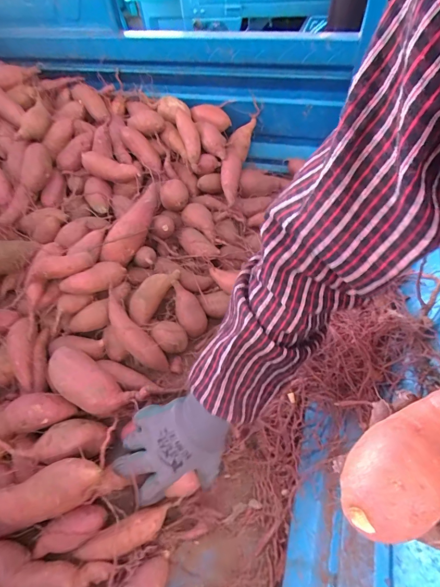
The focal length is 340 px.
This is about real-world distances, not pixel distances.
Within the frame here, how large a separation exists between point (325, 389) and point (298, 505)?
0.14 m

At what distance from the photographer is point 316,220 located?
0.825 feet

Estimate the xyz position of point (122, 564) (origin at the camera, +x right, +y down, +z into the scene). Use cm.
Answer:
(-11.7, 32.6, 40.5)

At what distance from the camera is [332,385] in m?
0.45

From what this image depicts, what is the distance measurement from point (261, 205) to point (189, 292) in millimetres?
253

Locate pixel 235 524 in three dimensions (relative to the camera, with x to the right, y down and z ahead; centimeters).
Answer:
(2.0, 29.8, 43.6)

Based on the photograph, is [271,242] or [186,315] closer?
[271,242]

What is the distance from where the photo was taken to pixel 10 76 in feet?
2.32

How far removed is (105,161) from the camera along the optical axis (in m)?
0.66

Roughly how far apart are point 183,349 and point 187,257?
0.559ft

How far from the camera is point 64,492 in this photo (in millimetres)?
408

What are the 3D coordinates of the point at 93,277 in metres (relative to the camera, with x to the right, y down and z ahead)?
(-0.214, -0.027, 0.573)

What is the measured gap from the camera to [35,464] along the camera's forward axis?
45.0 centimetres

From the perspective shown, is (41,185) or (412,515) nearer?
(412,515)

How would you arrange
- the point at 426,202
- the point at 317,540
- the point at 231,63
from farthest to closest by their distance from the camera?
the point at 231,63 > the point at 317,540 > the point at 426,202

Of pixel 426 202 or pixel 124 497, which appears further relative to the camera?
pixel 124 497

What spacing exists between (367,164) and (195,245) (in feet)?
1.38

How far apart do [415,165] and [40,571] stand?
54.5 centimetres

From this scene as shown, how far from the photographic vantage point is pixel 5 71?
2.321ft

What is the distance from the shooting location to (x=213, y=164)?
2.257 ft

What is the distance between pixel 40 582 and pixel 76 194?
606mm

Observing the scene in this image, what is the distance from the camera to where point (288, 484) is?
1.456 ft

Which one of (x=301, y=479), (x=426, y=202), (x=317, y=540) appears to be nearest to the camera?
(x=426, y=202)
